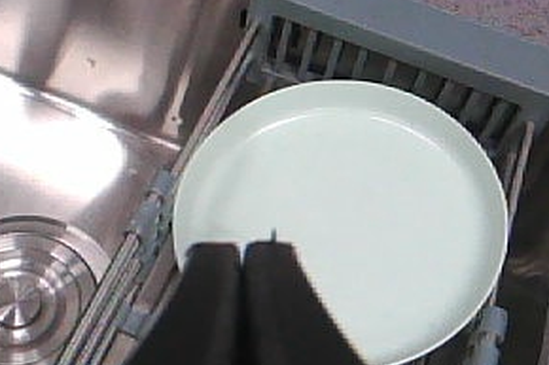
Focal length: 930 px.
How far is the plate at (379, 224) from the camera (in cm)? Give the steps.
Real size ≈ 17.9 cm
Edges: (211, 134), (493, 285)
Apparent size = √((493 − 211)² + (285 − 134)²) = 320 px
Depth = focal length × real size / apparent size = 930 × 17.9 / 320 = 52.0 cm
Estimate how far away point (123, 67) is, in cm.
68.6
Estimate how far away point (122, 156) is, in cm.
71.6
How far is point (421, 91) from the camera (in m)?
0.578
